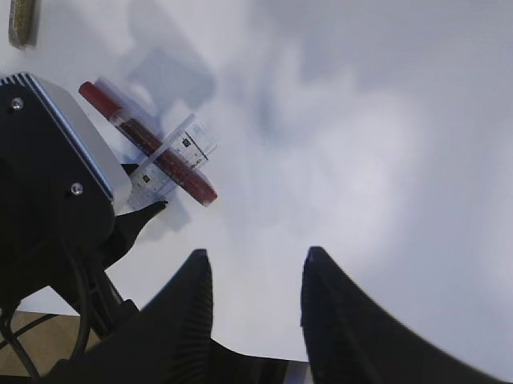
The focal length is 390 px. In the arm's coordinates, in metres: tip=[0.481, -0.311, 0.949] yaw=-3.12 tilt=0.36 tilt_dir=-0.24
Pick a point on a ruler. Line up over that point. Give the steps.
Ruler: pixel (193, 146)
Where the gripper would land: (329, 142)
Error right in the image ≈ -0.094 m
Error up in the image ≈ -0.009 m
Image right, in the arm's axes = (cos(yaw), sin(yaw)) = (cos(-3.12), sin(-3.12)) = (-1.000, -0.022)
Image up, in the arm's axes = (-sin(yaw), cos(yaw)) = (0.022, -1.000)
Move = error right · image right + error up · image up = -0.094 · (-1.000, -0.022) + (-0.009) · (0.022, -1.000) = (0.094, 0.011) m
Goal = tip + move = (0.481, -0.311) + (0.094, 0.011) = (0.575, -0.300) m
Length of the move = √(0.094² + 0.011²) = 0.095 m
Lined up to begin with (within 0.02 m)? 0.095 ≥ 0.02, so no
